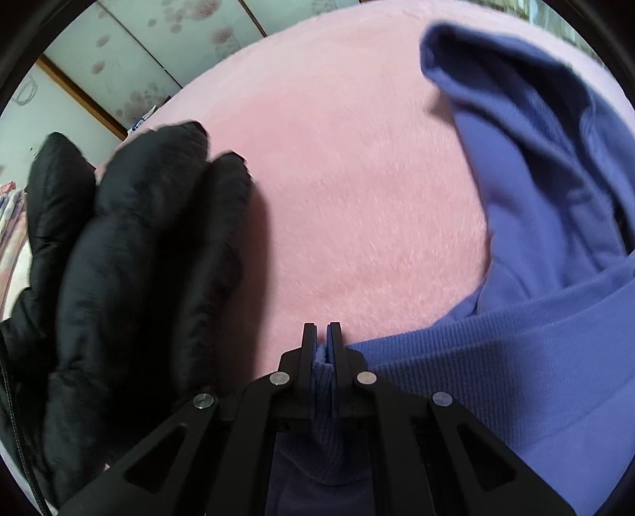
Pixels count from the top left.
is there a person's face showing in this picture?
no, there's no face in view.

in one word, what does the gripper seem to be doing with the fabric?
grasping

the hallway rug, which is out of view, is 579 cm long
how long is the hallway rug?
579 cm

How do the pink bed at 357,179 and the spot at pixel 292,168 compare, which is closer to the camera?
the pink bed at 357,179

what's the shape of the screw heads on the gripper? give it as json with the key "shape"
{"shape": "round"}

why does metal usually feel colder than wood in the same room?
metal conducts heat away from your skin faster than wood does.

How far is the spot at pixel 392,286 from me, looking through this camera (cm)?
13.4 cm

